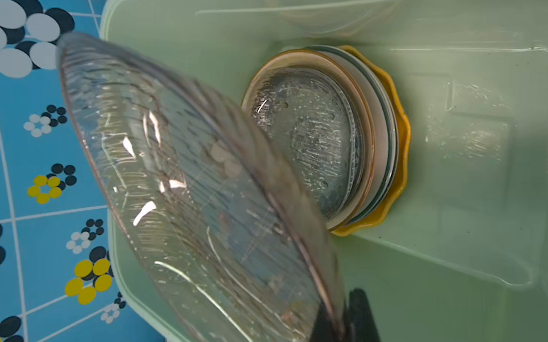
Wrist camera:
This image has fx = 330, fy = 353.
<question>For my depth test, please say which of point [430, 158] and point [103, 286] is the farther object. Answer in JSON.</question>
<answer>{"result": "point [103, 286]"}</answer>
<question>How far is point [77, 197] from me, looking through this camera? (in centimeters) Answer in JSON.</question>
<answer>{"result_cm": 69.7}</answer>
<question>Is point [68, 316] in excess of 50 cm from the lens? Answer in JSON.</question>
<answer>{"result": true}</answer>
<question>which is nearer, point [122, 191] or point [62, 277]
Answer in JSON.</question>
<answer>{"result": "point [122, 191]"}</answer>
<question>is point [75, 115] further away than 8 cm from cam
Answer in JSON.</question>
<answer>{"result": true}</answer>
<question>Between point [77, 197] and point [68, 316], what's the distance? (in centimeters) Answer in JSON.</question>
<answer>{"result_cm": 19.6}</answer>
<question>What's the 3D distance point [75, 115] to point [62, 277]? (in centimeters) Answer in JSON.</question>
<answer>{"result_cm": 61.2}</answer>
